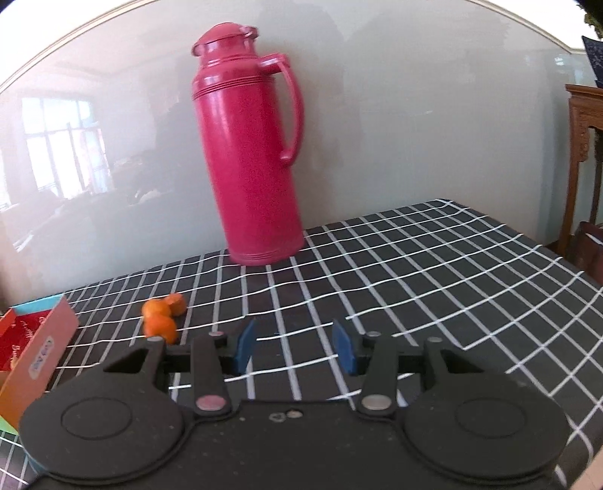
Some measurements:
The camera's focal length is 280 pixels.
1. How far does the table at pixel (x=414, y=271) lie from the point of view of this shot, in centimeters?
Its depth is about 34.3 centimeters.
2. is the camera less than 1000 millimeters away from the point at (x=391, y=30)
Yes.
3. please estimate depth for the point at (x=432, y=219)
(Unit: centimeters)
47.4 centimeters from the camera.
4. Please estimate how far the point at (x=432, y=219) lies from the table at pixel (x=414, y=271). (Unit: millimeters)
About 185 millimeters, straight-line.
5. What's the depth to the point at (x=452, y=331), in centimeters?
Around 23.9 centimeters.
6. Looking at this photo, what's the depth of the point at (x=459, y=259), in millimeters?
Somewhere near 343 millimeters.
